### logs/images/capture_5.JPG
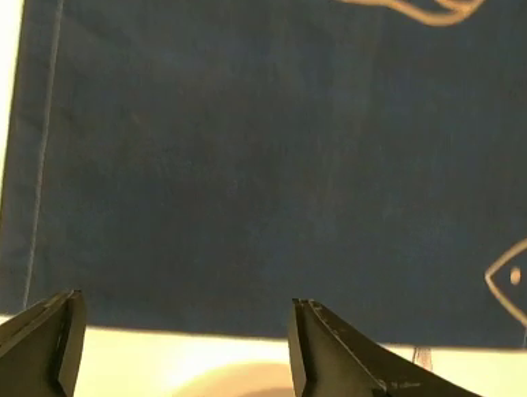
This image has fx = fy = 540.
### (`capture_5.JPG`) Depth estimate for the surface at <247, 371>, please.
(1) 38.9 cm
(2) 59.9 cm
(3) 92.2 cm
(1)

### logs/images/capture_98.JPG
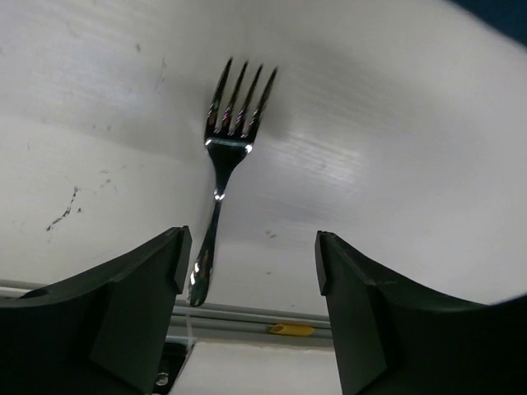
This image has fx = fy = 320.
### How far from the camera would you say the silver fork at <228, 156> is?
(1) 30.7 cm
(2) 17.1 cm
(2)

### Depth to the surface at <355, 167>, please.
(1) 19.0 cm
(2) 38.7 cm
(1)

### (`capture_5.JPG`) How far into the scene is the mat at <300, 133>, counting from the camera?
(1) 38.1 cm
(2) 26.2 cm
(1)

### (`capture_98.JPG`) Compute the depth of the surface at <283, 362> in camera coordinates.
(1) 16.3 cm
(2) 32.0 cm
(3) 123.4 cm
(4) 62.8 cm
(2)

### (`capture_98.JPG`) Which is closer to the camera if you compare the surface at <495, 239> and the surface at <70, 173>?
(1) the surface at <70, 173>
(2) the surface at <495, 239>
(1)

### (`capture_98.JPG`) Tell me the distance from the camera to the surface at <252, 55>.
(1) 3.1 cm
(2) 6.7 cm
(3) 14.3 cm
(3)

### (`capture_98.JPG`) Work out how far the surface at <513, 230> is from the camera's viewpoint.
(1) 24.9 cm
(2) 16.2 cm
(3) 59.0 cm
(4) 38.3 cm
(1)

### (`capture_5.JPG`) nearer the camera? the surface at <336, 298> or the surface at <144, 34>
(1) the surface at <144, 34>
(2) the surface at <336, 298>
(1)

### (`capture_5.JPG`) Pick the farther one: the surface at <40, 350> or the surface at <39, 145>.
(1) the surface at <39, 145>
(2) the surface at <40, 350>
(1)

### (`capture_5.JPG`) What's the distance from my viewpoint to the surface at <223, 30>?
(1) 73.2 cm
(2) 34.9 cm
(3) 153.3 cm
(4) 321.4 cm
(2)

